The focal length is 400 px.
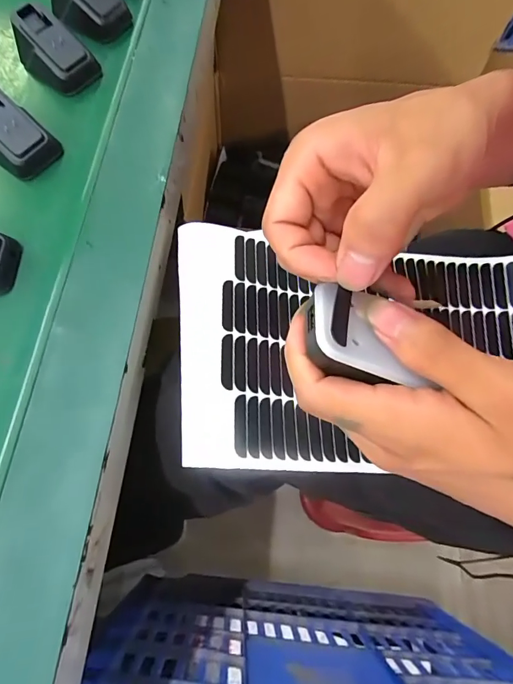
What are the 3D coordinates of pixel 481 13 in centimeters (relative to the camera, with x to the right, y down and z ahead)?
(34.4, -51.1, 59.4)

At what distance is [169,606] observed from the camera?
0.535 metres

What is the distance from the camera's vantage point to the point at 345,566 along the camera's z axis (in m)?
0.842

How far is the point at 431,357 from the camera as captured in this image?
173 millimetres

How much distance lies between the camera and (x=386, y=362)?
17.9 cm

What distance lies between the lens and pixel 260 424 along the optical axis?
26.4 centimetres

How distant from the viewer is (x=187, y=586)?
0.612 meters

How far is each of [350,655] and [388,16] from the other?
82.9 cm

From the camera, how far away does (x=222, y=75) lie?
72.1cm

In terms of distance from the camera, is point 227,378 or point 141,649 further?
point 141,649

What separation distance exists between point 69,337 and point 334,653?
1.404 ft

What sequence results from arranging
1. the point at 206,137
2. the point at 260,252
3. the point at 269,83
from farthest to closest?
the point at 206,137
the point at 269,83
the point at 260,252

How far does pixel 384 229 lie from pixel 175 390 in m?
0.216

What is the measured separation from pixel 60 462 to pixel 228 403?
0.333 ft

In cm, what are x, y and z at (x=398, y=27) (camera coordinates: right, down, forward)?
(21.9, -49.4, 59.3)

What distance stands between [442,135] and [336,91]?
0.741 metres

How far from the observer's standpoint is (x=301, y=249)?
182 millimetres

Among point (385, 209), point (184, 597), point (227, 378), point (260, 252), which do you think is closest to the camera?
point (385, 209)

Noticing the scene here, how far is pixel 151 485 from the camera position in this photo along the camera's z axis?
1.904ft

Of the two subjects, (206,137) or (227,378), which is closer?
(227,378)

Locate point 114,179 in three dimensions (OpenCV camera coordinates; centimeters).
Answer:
(-10.4, -12.0, 27.3)

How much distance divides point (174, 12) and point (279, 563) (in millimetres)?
879

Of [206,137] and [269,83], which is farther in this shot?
[206,137]
